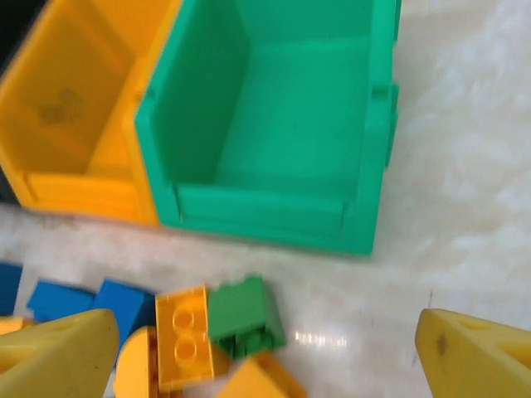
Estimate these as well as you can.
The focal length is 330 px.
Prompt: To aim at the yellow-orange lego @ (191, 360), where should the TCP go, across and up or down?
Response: 3.9 cm to the left; 7.5 cm down

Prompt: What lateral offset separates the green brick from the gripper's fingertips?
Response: 1.1 cm to the left

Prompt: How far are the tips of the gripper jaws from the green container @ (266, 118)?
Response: Approx. 17.4 cm

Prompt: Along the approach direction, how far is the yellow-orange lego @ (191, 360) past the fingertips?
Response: Approx. 4.8 cm

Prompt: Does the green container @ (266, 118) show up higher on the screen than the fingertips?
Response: Yes

